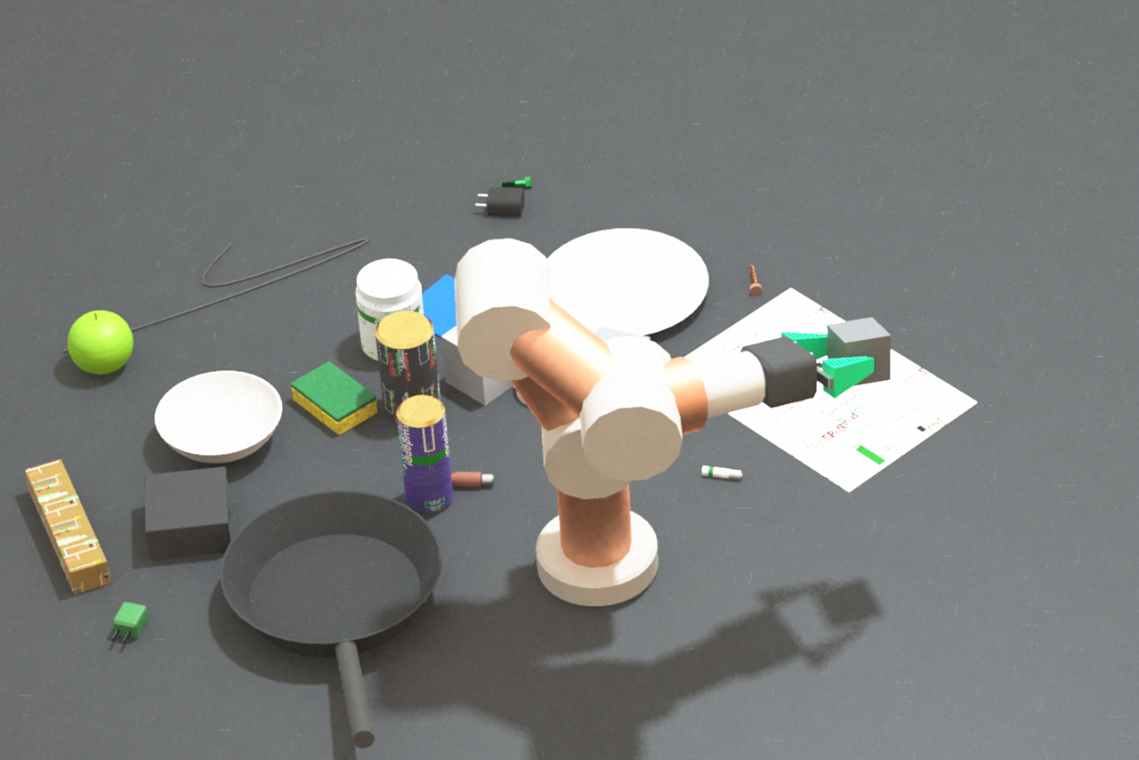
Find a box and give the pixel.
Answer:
(68, 527)

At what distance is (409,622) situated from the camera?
3968mm

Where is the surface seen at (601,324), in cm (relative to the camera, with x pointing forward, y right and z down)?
(433.1, 3.7, -6.5)

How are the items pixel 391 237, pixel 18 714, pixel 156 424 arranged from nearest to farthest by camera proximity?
pixel 18 714 < pixel 156 424 < pixel 391 237

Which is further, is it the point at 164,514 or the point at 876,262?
the point at 876,262

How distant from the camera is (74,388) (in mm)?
4304

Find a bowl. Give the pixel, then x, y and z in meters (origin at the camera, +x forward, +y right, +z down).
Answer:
(219, 416), at (4.247, -0.402, 0.041)

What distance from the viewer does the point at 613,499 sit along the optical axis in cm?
392.5

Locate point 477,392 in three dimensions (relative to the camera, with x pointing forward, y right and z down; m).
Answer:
(4.241, -0.106, 0.015)

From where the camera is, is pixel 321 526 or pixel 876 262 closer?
pixel 321 526

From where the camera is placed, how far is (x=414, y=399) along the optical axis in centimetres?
405.4

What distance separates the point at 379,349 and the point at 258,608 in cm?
34.8

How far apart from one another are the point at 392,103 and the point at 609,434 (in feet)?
3.66

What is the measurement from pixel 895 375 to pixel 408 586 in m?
0.64

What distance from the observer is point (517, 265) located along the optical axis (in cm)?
377.0

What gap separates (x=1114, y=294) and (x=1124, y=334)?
73 mm

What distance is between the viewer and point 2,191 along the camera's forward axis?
459.9cm

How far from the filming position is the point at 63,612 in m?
4.02

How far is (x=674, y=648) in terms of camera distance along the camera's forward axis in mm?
3930
